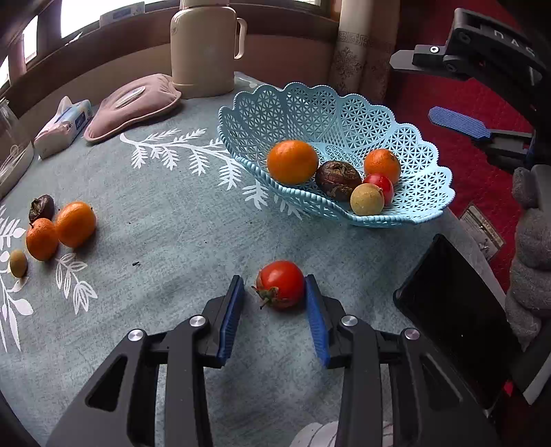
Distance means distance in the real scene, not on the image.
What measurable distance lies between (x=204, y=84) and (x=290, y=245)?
0.331m

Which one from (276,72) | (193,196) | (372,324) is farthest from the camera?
(276,72)

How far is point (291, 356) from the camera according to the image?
0.097m

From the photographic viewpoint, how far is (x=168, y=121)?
240 mm

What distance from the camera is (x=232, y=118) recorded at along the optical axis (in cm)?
16.8

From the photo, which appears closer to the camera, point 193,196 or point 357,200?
point 357,200

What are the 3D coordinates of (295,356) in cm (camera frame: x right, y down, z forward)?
(1.2, 6.9, 9.7)

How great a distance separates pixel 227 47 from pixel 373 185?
34.9cm

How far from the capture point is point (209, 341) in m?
0.069

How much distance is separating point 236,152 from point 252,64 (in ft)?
2.114

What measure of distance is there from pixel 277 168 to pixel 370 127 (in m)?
0.157

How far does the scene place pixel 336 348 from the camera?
0.218 feet

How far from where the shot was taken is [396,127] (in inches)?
8.03

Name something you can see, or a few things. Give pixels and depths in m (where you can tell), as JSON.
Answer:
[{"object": "dark brown fruit", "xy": [338, 180], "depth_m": 0.158}, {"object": "red tomato", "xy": [282, 283], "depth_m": 0.109}, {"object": "small red fruit", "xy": [381, 182], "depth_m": 0.160}, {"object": "small green fruit", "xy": [18, 262]}, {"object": "tissue pack", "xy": [63, 125]}, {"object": "yellow-green fruit", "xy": [367, 199], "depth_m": 0.143}]

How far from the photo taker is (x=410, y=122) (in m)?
0.712

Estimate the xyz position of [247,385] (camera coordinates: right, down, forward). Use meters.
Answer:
(-0.013, 0.081, 0.086)

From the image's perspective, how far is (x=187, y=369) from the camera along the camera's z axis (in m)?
0.052

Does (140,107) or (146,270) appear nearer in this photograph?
(146,270)
